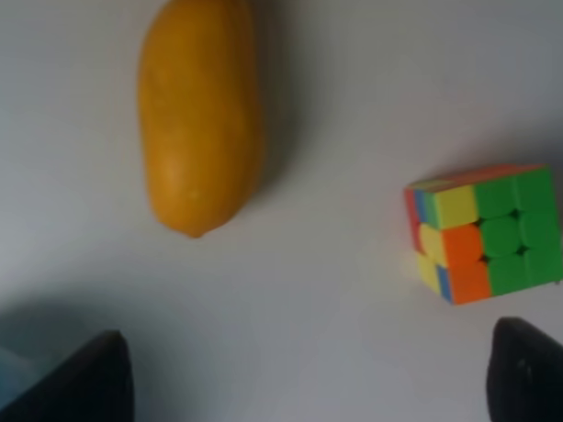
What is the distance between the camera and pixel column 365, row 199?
312 mm
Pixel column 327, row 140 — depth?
308 mm
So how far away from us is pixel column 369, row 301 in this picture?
315 mm
